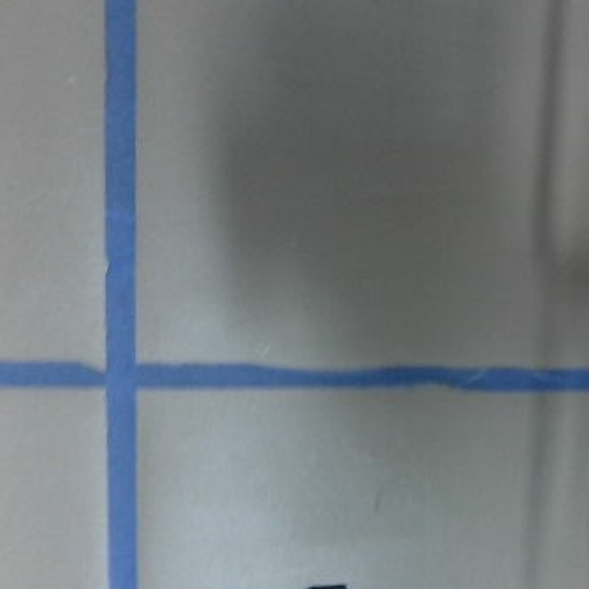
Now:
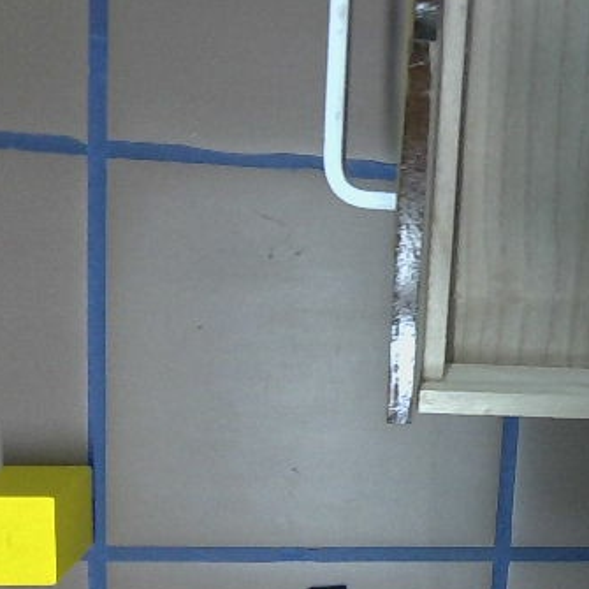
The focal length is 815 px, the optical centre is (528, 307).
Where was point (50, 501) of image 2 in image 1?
out of view
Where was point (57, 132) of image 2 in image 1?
[58, 358]
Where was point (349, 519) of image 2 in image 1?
out of view
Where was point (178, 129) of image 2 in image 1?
[244, 342]
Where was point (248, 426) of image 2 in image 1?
out of view
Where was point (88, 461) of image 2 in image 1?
out of view
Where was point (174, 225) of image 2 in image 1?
[238, 478]
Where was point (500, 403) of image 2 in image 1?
out of view
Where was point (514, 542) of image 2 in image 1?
out of view
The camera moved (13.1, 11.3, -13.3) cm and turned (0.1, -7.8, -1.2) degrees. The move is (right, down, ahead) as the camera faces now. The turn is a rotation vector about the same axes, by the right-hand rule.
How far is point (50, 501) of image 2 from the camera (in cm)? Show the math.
In image 1: out of view, so can't triangulate
Depth ≈ 43.0 cm
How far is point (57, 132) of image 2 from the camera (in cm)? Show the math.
In image 1: (58, 358)
Lens distortion: small
Corrected for the turn = (58, 358) rotated by (-0.1, 7.8, 1.2) degrees = (195, 348)
Shift in y = 348 - 132 = 216 px
Pixels from centre = 348 - 307 = 41 px
Depth = (focal length * move down - pixels from centre * move ahead) / shift = (815 * 11.3 - 41 * (-13.3)) / 216 = (9209.5 - (-545.3)) / 216 = 9754.8 / 216 = 45.2 cm
